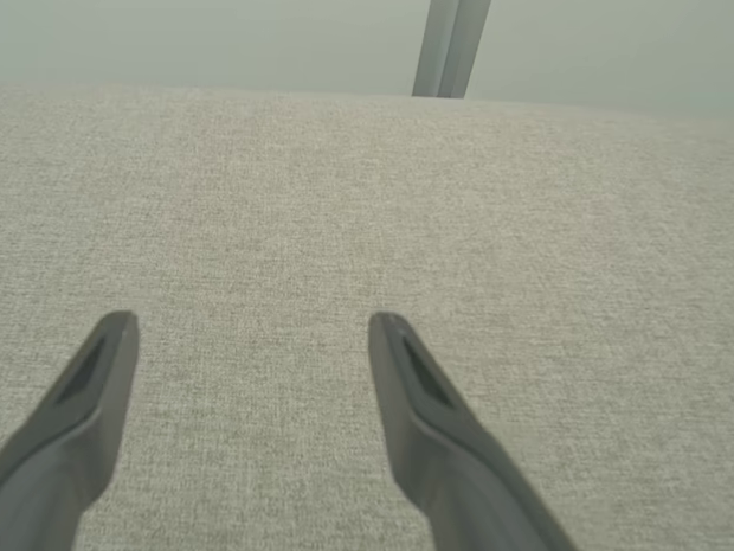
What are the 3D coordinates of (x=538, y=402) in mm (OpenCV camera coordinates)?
(55, 42, 205)

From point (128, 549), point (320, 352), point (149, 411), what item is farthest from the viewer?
point (320, 352)

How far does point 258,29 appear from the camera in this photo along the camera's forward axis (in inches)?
26.07

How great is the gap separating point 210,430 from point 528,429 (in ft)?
0.330

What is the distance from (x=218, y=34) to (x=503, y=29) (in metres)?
0.332

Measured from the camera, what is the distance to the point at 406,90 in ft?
2.412

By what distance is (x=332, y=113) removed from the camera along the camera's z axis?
14.79 inches

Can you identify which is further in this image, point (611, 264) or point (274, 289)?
point (611, 264)

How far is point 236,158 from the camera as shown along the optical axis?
0.304m

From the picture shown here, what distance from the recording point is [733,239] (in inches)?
11.84

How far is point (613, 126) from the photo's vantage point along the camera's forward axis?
16.33 inches

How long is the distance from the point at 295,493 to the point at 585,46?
729 mm

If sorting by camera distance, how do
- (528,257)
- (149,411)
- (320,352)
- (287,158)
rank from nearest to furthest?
(149,411), (320,352), (528,257), (287,158)

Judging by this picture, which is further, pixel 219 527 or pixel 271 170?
pixel 271 170

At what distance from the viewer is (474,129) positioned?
14.84 inches

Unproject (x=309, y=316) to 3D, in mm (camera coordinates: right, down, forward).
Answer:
(-21, 15, 218)

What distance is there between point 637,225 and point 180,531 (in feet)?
0.808

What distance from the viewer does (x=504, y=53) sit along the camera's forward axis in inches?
29.34

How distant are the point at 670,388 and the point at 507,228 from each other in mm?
95

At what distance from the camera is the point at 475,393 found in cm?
20.3

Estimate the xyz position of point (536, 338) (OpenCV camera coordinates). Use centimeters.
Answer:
(6.1, 2.3, 22.8)

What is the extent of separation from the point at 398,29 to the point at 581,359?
56.6 centimetres

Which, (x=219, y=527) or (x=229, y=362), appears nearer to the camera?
(x=219, y=527)
